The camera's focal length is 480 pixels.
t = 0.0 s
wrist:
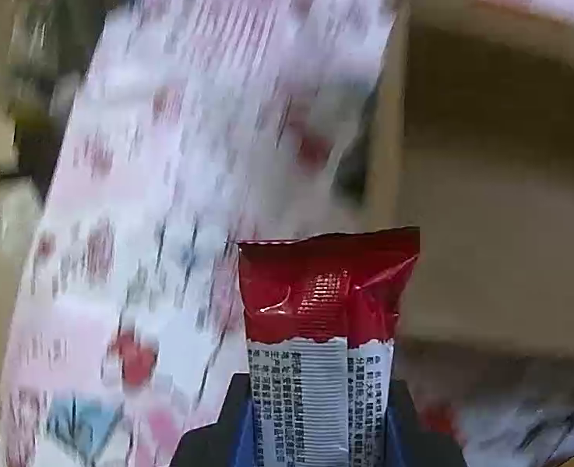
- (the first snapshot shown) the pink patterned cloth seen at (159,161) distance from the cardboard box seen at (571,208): 33 centimeters.
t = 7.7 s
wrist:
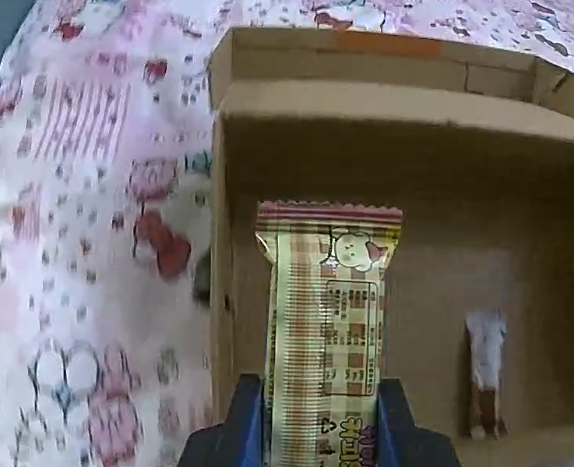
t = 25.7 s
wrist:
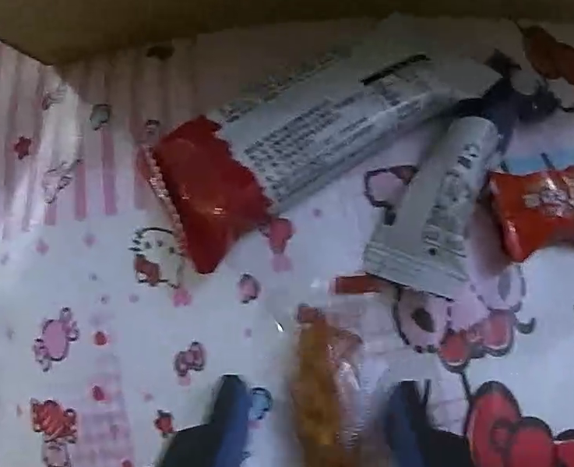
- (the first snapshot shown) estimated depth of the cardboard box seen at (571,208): 32 centimeters.
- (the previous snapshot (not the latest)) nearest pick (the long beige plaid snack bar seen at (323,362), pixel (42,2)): The long beige plaid snack bar seen at (323,362).
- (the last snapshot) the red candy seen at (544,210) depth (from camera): 13 centimeters.
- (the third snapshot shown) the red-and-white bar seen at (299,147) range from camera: 12 centimeters.
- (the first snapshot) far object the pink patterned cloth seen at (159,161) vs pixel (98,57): Pixel (98,57).
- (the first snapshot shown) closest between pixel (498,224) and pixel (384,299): Pixel (384,299).
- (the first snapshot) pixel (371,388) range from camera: 10 centimeters.
